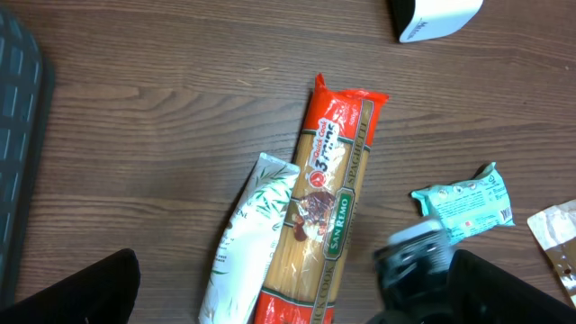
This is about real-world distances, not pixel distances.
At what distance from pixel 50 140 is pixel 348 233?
0.340 meters

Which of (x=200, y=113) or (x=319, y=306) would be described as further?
(x=200, y=113)

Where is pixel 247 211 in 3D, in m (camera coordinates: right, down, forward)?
(-0.042, 0.048, 0.290)

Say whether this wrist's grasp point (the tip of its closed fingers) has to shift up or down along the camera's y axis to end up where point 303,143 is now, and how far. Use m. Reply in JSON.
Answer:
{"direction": "up", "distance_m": 0.055}

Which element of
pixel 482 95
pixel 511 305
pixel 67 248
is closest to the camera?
pixel 511 305

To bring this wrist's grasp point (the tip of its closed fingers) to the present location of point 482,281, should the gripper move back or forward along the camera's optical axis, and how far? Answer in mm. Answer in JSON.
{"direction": "back", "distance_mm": 22}

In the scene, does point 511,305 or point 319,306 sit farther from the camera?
point 319,306

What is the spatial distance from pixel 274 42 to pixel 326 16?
7.5 cm

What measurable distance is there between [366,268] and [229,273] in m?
0.169

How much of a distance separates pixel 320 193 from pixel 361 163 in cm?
5.9

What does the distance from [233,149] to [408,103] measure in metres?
0.229

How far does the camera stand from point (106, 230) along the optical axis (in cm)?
31.5

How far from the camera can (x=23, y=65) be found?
0.252 m

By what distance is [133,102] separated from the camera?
326mm

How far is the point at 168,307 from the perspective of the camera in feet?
1.051

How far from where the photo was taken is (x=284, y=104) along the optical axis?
35.1 centimetres

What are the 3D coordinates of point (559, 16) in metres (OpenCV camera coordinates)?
(0.390, -0.212, 0.420)

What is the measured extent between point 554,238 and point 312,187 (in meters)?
0.354

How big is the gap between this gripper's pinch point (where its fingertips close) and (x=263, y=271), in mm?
229

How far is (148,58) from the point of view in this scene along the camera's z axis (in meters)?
0.331

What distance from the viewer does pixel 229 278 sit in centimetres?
28.9

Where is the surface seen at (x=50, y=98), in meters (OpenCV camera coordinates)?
(-0.256, -0.069, 0.311)

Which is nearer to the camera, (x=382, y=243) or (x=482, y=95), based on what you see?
(x=382, y=243)

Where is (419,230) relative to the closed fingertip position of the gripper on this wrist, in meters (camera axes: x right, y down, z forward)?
(0.103, 0.019, 0.131)

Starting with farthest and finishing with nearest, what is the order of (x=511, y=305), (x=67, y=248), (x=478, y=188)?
(x=478, y=188) > (x=67, y=248) > (x=511, y=305)

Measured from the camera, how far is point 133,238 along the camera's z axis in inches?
12.53

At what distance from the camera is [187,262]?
1.069 ft
